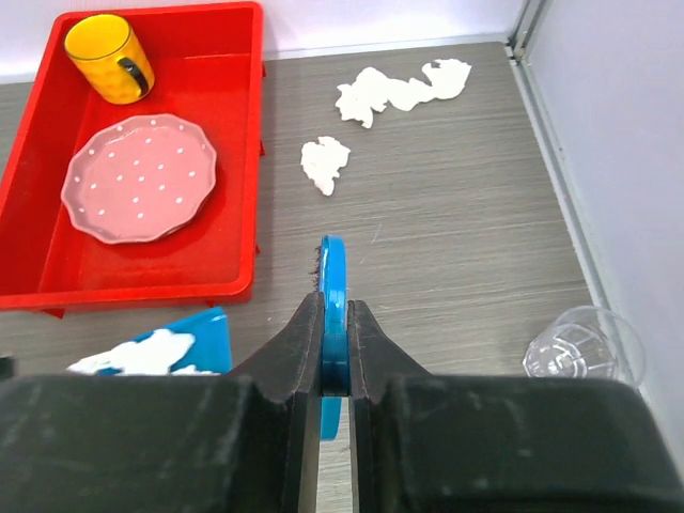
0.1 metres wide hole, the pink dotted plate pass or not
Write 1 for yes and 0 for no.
0
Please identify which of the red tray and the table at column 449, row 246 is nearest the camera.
table
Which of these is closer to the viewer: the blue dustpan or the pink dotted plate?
blue dustpan
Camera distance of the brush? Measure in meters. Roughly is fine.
0.13
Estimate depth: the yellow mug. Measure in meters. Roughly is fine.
0.53
